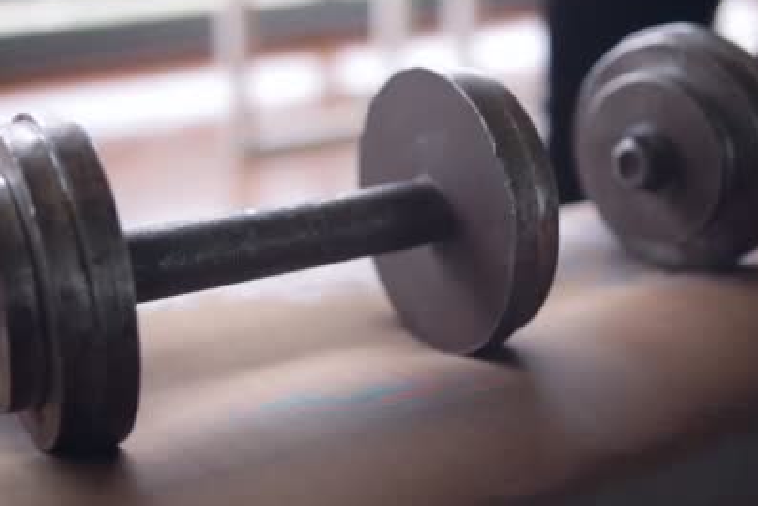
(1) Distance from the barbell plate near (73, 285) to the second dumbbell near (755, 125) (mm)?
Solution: About 404 mm, straight-line.
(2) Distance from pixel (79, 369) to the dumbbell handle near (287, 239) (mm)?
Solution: About 141 mm, straight-line.
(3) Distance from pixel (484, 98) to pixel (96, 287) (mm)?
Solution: About 212 mm, straight-line.
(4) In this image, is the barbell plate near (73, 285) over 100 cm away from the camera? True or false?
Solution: false
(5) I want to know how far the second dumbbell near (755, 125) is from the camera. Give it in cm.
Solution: Roughly 92 cm.
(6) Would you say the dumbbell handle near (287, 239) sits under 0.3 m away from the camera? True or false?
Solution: false
